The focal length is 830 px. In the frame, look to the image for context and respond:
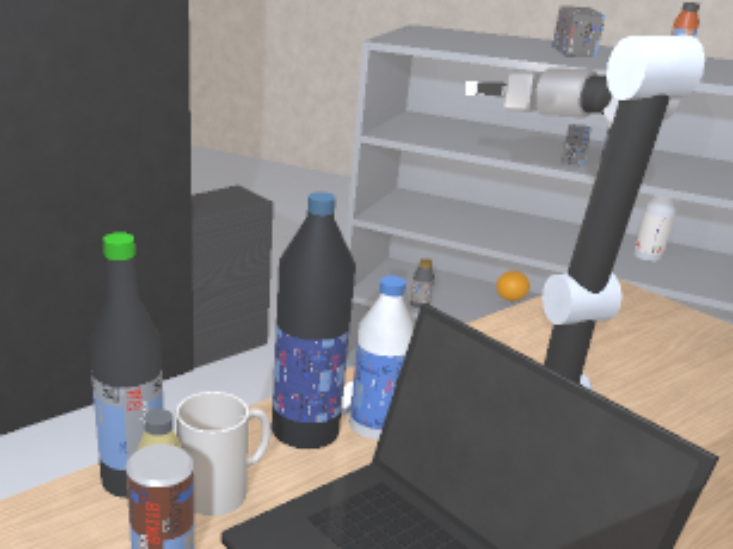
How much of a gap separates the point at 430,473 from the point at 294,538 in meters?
0.17

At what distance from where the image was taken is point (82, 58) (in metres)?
1.92

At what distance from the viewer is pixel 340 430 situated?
105.7 cm

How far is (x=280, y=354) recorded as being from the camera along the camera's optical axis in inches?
38.45

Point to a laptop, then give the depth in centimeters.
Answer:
(481, 543), 87.5 centimeters

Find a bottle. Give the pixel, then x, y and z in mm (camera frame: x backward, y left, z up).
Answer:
(380, 356), at (-999, -17, -99)

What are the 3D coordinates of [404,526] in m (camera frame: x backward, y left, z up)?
(-0.885, -0.042, -0.271)

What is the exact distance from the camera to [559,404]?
815 mm

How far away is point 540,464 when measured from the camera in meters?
0.83

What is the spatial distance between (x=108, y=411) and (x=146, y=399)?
0.04 m

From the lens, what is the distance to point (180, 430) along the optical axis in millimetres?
852

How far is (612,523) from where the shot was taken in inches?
30.55

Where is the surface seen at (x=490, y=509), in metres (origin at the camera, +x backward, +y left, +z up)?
(-0.867, -0.129, -0.245)

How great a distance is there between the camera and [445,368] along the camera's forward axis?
910mm
